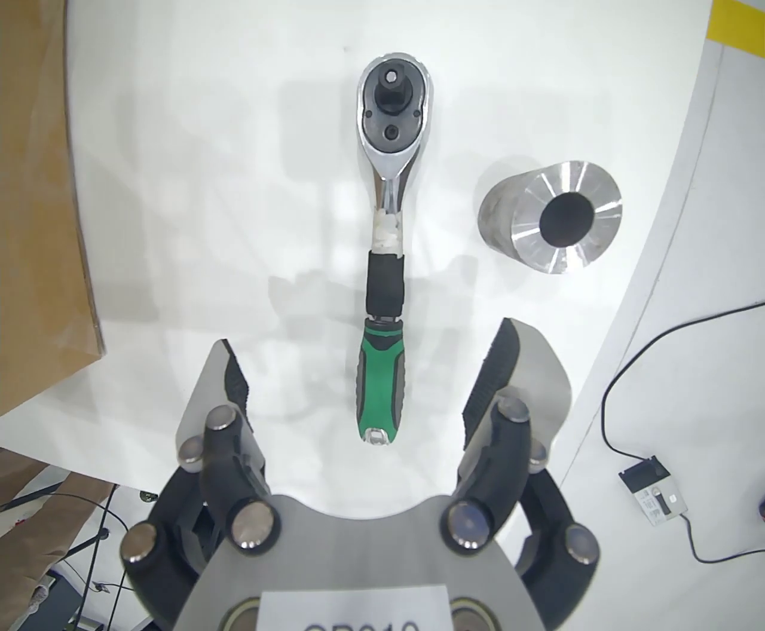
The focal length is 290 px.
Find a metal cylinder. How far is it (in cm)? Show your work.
Location: (553, 217)
Edge pixels: (538, 169), (566, 271)
Apparent size = √((566 − 538)² + (271 − 169)²) = 106 px
True size ≈ 4.0 cm
Distance = focal length × true size ÷ apparent size = 290 × 4.0 ÷ 106 = 10.9 cm
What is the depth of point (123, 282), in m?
0.187
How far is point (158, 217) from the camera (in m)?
0.167
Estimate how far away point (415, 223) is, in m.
0.157
